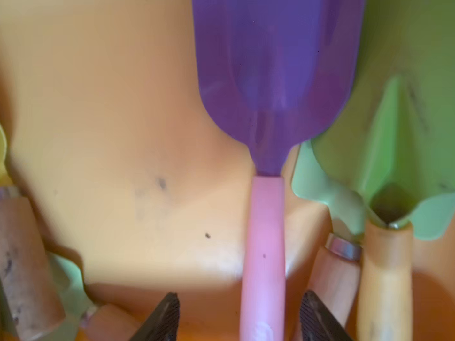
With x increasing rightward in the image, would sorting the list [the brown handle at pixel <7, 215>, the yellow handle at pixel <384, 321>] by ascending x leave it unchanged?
yes
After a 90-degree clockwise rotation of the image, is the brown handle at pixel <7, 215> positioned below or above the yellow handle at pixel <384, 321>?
above
